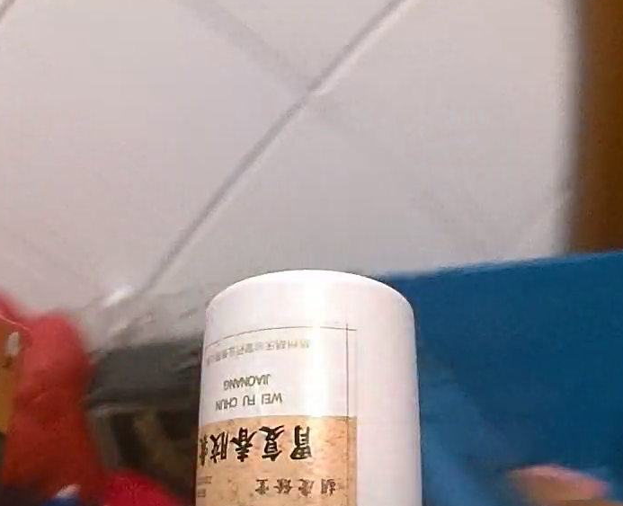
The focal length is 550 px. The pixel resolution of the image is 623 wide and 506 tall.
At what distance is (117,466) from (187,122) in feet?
1.460

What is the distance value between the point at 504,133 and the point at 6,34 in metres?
0.729

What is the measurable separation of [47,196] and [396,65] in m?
0.512

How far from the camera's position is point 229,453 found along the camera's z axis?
0.302 feet

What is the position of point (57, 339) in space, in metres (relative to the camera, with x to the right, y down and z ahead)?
(-0.271, 0.082, 0.543)

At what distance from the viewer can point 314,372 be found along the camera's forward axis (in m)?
0.094

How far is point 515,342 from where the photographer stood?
0.520 meters

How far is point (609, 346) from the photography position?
553 millimetres

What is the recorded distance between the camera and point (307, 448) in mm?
88

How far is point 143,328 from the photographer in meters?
0.779

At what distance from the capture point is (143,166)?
28.56 inches

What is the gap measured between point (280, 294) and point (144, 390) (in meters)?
0.477

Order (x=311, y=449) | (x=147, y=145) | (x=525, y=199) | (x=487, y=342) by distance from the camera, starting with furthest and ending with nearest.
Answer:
(x=525, y=199)
(x=147, y=145)
(x=487, y=342)
(x=311, y=449)

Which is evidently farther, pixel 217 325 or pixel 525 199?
pixel 525 199

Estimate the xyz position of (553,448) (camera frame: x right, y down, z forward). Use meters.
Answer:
(0.286, 0.218, 0.576)

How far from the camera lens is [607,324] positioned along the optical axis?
0.543 meters

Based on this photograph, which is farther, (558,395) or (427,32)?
(427,32)

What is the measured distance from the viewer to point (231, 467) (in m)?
0.091

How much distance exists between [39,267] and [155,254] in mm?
173

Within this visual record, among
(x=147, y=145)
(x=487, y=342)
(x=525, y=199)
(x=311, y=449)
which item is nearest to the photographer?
(x=311, y=449)

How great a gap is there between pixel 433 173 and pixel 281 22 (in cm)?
31.2

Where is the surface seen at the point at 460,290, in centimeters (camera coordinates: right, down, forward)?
(13.5, 3.1, 49.2)

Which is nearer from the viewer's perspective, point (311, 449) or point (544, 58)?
point (311, 449)
